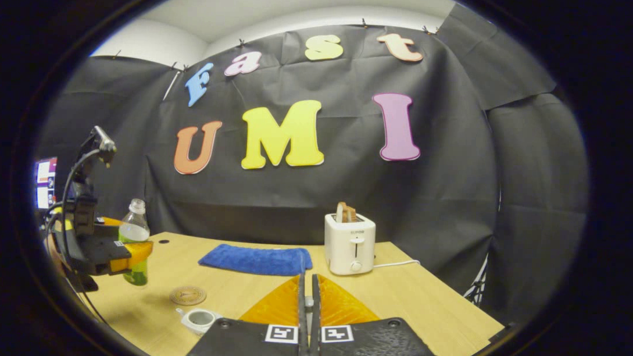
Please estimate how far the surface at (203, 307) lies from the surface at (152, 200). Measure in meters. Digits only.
1.045

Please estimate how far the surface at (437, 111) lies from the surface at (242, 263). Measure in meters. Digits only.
0.969

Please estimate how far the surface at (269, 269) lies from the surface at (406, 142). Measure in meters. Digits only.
0.683

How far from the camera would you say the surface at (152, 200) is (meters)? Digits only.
0.895

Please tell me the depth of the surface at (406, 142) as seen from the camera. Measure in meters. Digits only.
0.658

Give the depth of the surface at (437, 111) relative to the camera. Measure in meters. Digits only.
0.622

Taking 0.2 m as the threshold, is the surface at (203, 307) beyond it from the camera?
Yep

